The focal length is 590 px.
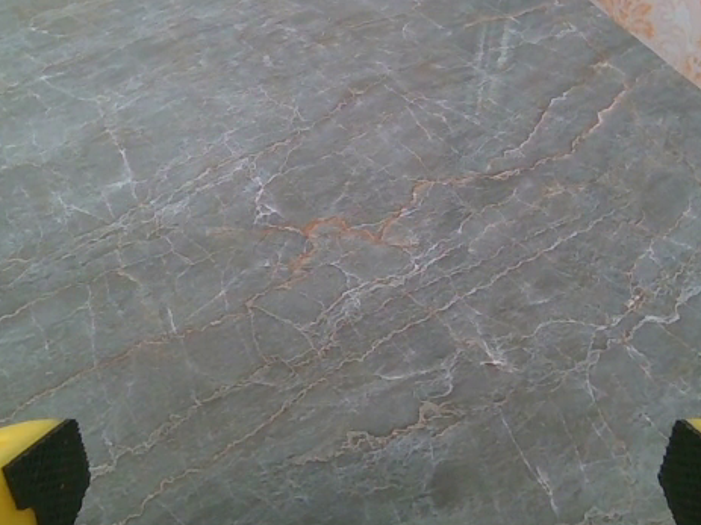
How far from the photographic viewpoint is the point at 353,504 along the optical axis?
162 mm

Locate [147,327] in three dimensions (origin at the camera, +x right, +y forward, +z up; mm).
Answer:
(-66, 198, -21)

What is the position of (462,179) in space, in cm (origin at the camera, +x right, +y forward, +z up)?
(4.6, 24.1, 3.4)

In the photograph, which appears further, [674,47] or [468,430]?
[674,47]

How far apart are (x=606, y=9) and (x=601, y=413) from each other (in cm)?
34.0

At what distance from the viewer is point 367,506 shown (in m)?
0.16

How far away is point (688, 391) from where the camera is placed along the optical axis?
0.592 ft

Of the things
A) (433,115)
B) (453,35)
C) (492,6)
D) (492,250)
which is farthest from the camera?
(492,6)

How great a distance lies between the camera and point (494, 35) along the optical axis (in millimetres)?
315

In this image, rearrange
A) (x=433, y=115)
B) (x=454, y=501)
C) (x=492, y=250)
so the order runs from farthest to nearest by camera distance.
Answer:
1. (x=433, y=115)
2. (x=492, y=250)
3. (x=454, y=501)

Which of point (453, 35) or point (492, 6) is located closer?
point (453, 35)

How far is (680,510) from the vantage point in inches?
3.56

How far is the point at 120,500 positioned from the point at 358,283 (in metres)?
0.10

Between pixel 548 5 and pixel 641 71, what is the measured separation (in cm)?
7.8

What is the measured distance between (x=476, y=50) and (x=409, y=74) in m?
0.04

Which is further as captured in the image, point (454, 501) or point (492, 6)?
point (492, 6)

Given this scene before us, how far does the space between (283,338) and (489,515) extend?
0.08 m

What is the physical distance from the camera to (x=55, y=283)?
0.688 ft

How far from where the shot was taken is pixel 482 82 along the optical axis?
286 mm

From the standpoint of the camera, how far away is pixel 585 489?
0.534 feet

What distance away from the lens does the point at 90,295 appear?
0.677 ft

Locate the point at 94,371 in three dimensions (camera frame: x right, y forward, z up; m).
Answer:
(-0.079, 0.188, -0.034)

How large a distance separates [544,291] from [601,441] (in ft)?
0.18
